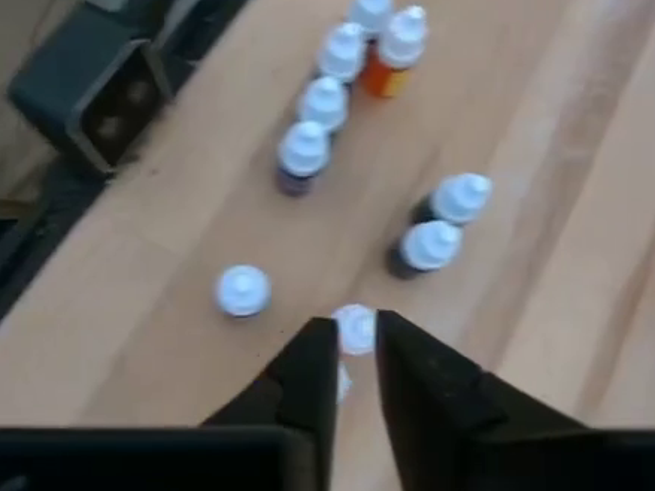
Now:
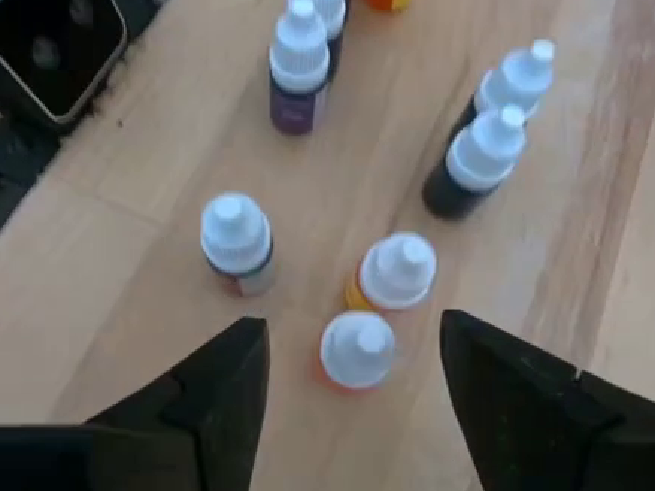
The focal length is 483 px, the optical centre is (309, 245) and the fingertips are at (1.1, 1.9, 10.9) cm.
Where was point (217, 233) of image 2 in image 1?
[231, 296]
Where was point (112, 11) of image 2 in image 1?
[159, 87]
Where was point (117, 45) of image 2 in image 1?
[158, 110]
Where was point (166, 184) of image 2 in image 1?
[187, 227]
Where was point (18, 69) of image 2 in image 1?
[95, 146]
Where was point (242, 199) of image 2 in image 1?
[250, 273]
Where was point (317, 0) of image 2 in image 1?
[323, 114]
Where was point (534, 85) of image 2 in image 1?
[473, 203]
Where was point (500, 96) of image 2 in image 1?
[448, 206]
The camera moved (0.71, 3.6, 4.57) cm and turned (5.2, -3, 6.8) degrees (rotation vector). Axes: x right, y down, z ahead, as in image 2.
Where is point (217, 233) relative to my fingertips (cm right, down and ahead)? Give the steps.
Same point in image 1: (231, 296)
Lens distortion: small
With the camera's turn undone = (231, 296) rotated by (-5.2, 3, -6.8) degrees = (265, 348)
Parallax in y = 348 - 233 = 115 px
Pixels from centre = 348 - 245 = 103 px
Depth = (focal length * move down - pixels from centre * move ahead) / parallax = (483 * 3.6 - 103 * 4.57) / 115 = (1738.8 - 470.71) / 115 = 1268.09 / 115 = 11.0 cm
Right of the camera = (x - centre x) * depth / focal length = (217 - 309) * 11.0 / 483 = -2.1 cm
Down from the camera = (y - centre y) * depth / focal length = (233 - 245) * 11.0 / 483 = -0.3 cm
Offset = (right, down, depth) - fingertips = (-2.1, -0.3, 11.0) - (1.1, 1.9, 10.9) = (-3.2, -2.2, 0.1) cm
Is that point where the fingertips would close? no
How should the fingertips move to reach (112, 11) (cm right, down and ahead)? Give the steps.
Same point in image 1: (159, 87)
Lens distortion: small
With the camera's turn undone = (159, 87) rotated by (-5.2, 3, -6.8) degrees = (175, 153)
Parallax in y = 153 - 11 = 142 px
Pixels from centre = 153 - 245 = -92 px
Depth = (focal length * move down - pixels from centre * move ahead) / parallax = (483 * 3.6 - (-92) * 4.57) / 142 = (1738.8 - (-420.44)) / 142 = 2159.24 / 142 = 15.2 cm
Right of the camera = (x - centre x) * depth / focal length = (112 - 309) * 15.2 / 483 = -6.2 cm
Down from the camera = (y - centre y) * depth / focal length = (11 - 245) * 15.2 / 483 = -7.4 cm
Offset = (right, down, depth) - fingertips = (-6.2, -7.4, 15.2) - (1.1, 1.9, 10.9) = (-7.3, -9.3, 4.3) cm
Is that point where the fingertips would close? no
